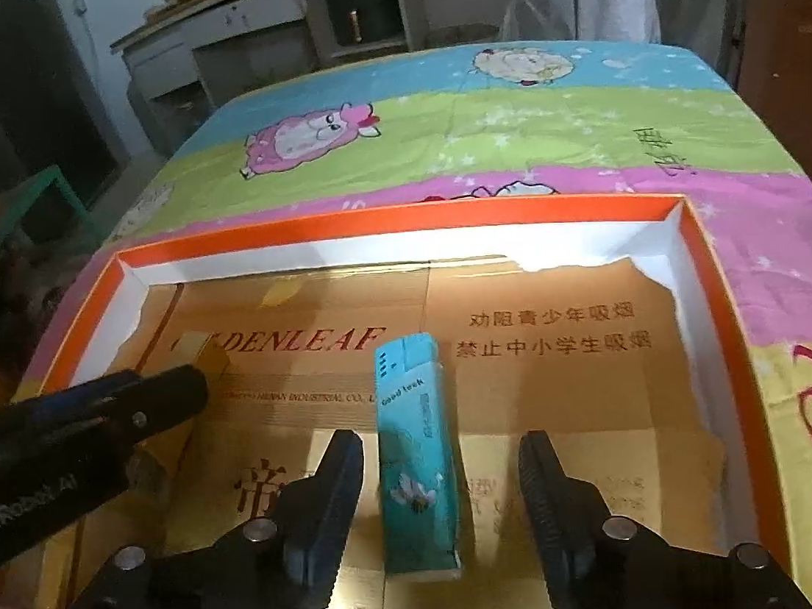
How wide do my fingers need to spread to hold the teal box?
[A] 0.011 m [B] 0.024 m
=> B
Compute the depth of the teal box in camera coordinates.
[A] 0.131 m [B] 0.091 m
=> A
